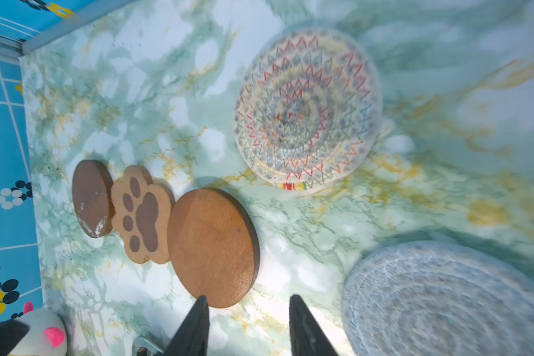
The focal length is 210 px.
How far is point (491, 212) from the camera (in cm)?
11.3
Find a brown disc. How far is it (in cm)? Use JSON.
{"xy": [214, 255], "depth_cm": 20.0}
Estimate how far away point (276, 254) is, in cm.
17.6
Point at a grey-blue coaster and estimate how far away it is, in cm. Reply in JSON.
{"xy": [440, 309], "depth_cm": 12.3}
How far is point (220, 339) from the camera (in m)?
0.219
